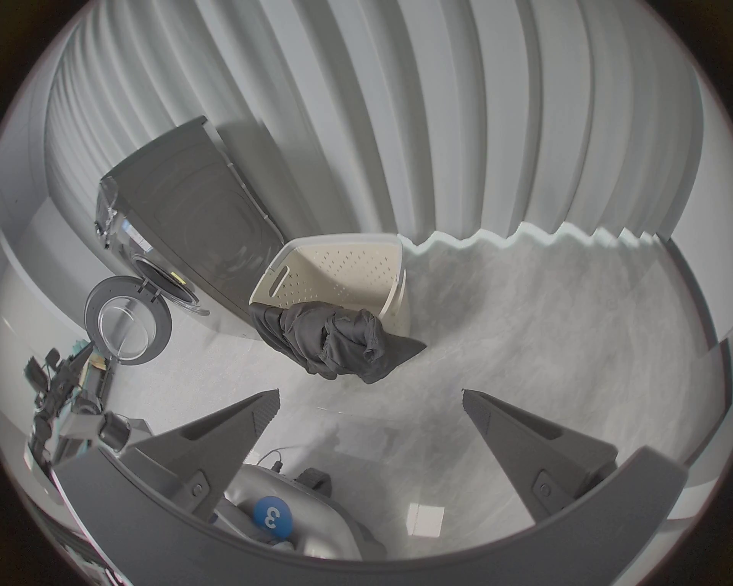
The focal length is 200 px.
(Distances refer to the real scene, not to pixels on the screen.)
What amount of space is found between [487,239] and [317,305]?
82.0 cm

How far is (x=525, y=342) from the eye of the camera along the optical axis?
1.742 ft

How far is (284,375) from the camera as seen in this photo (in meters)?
0.726

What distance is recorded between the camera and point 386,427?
0.525 m

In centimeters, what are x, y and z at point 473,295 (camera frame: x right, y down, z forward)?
(39.7, 1.3, 69.0)

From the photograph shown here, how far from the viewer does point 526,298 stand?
2.007 feet

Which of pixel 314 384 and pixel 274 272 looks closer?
pixel 274 272

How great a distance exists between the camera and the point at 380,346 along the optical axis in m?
0.319

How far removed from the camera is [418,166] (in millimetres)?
624

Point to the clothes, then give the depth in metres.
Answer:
(329, 340), 0.355 metres

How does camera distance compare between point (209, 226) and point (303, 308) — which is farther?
point (209, 226)

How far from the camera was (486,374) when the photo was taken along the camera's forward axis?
1.717 ft

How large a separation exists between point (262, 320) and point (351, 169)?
0.607 metres

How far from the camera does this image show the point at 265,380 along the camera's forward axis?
738 mm

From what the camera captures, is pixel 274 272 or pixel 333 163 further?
pixel 333 163

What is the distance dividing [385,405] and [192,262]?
73.2 centimetres

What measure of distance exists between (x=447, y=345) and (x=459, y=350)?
0.044 m

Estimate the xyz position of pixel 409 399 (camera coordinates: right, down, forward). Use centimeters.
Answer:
(12.8, 32.8, 55.6)
